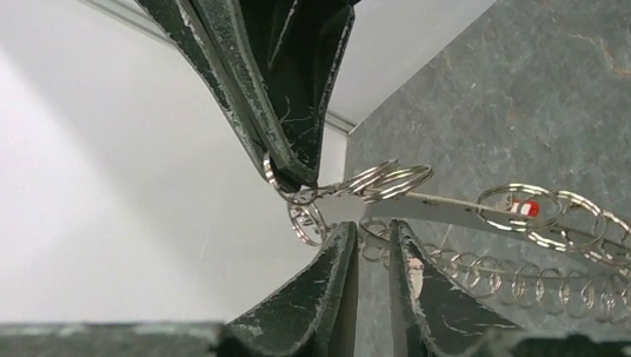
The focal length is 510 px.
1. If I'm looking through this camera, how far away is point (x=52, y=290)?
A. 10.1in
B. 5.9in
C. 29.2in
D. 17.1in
C.
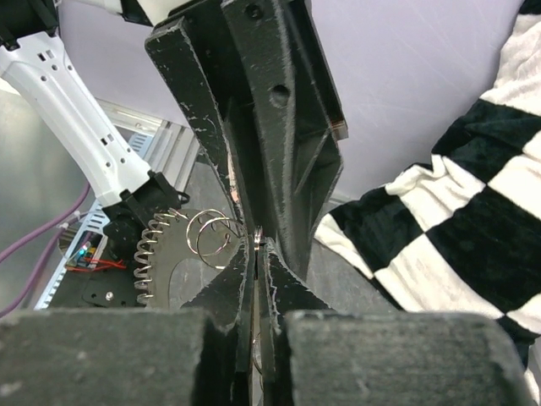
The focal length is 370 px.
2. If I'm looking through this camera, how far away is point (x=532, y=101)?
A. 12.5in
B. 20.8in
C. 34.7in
B.
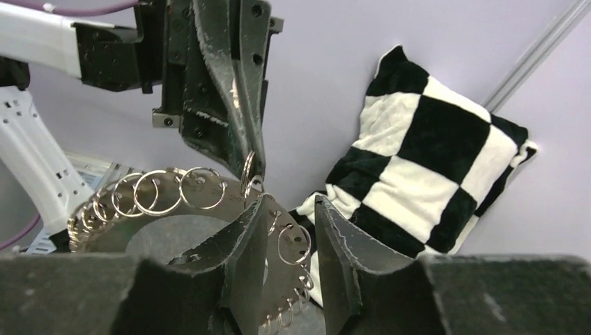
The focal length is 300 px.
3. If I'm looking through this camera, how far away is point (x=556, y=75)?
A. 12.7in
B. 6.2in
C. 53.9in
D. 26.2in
D.
